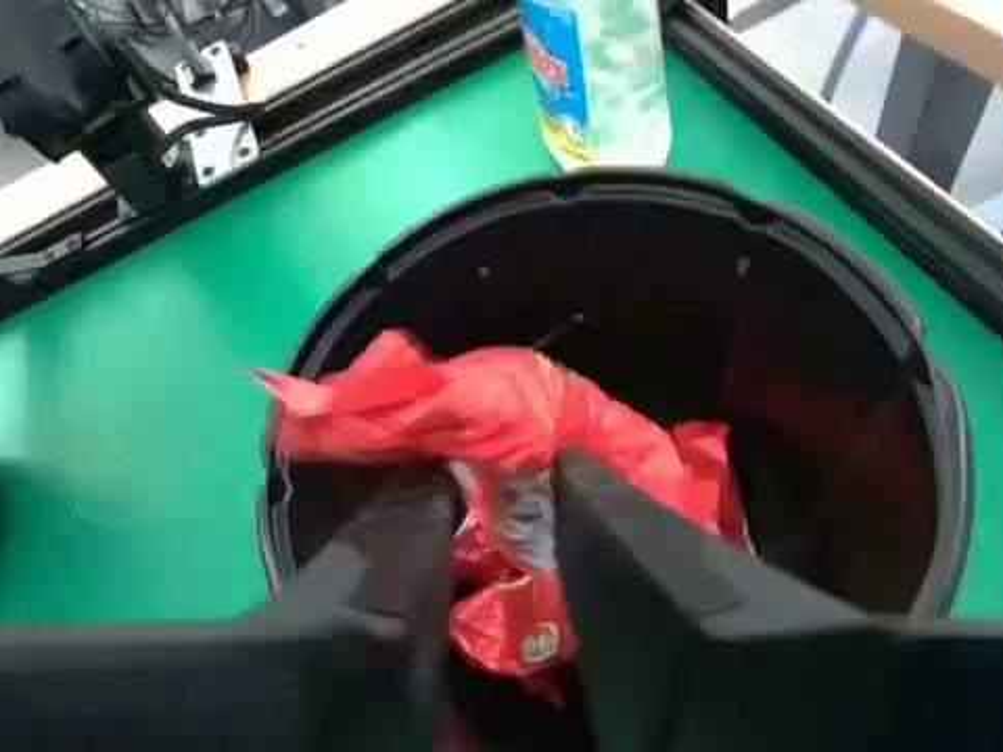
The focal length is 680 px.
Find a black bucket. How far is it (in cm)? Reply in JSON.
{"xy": [630, 270], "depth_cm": 23.9}
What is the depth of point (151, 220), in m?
0.499
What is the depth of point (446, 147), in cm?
45.6
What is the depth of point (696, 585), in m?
0.063
